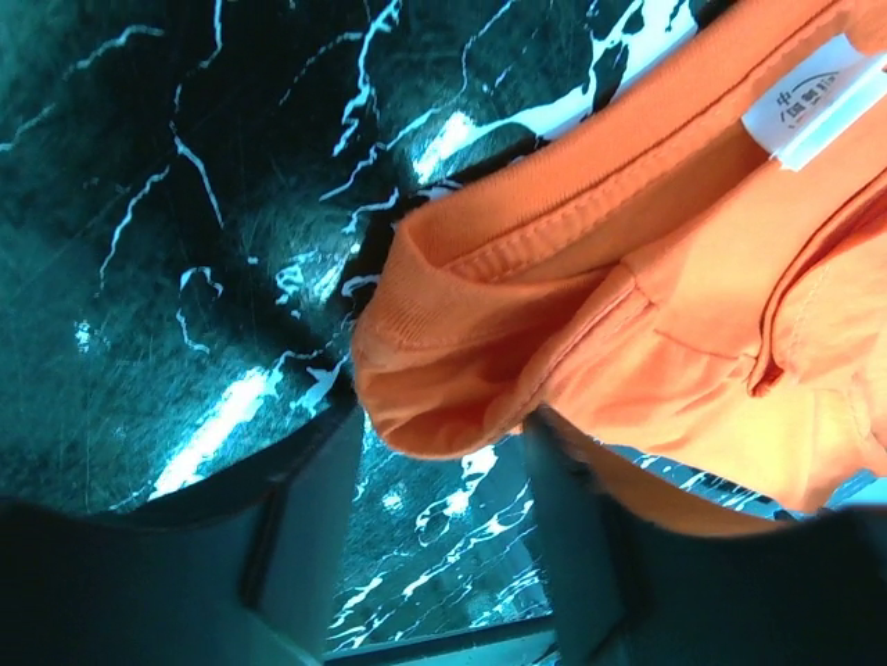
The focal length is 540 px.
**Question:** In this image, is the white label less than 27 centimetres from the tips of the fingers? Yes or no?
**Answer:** Yes.

